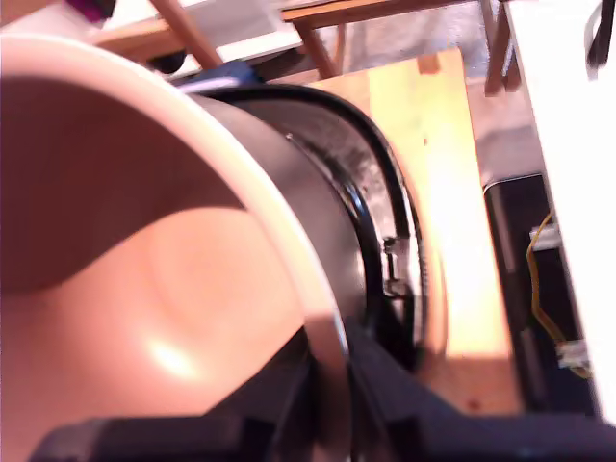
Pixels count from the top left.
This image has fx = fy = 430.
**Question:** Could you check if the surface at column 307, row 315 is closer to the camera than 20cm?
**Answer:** yes

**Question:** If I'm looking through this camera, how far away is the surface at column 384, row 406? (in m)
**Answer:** 0.082m

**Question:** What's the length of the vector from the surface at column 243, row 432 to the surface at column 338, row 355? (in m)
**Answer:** 0.046m

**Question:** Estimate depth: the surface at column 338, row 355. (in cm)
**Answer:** 10.2cm

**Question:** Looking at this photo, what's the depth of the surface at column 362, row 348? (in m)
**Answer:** 0.107m

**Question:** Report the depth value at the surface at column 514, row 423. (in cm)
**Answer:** 5.6cm

